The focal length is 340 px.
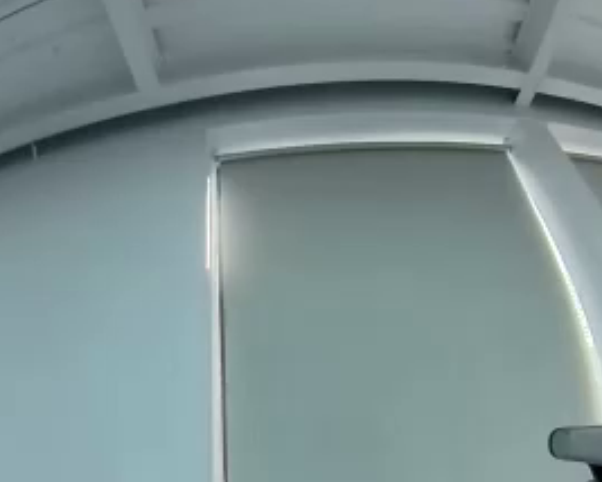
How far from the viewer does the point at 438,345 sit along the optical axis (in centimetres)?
129.2

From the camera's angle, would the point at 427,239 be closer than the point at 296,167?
Yes

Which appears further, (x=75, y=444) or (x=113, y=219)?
(x=113, y=219)

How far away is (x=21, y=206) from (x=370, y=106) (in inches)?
75.95

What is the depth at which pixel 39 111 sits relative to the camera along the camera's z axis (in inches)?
65.74

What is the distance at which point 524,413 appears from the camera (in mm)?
1151

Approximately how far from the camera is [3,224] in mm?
1438

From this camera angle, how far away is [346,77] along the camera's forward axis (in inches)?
70.92

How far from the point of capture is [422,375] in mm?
1216

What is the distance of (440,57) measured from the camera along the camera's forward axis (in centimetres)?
182.1

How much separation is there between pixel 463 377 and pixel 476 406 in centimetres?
12.3

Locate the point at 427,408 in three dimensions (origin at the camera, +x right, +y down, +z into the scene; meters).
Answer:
(0.487, 0.585, 1.140)

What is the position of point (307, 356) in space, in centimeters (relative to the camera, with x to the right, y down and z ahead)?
(3.4, 42.7, 122.7)

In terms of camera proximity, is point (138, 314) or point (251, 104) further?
point (251, 104)

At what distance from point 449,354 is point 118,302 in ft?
4.28

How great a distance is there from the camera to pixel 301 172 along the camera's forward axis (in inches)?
71.63

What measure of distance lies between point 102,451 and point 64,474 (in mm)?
168

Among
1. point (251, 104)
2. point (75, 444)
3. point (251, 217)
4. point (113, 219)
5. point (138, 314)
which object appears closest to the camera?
point (75, 444)

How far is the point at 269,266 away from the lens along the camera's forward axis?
146.4cm

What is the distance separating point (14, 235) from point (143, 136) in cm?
86.0

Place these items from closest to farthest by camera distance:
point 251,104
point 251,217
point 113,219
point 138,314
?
point 138,314, point 113,219, point 251,217, point 251,104

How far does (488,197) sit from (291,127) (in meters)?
1.07

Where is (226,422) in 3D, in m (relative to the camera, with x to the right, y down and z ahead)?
(-0.249, 0.630, 1.053)
